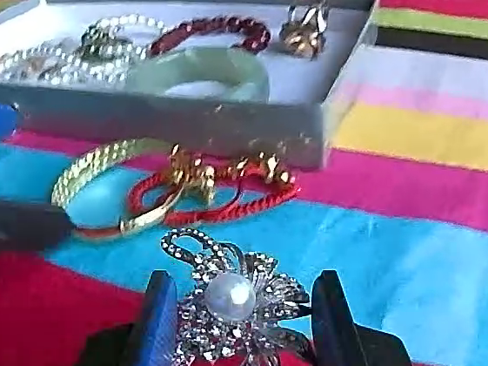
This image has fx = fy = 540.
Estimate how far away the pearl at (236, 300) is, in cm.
13.0
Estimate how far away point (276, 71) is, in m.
0.32
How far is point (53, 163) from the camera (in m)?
0.26
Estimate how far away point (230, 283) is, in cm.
12.7
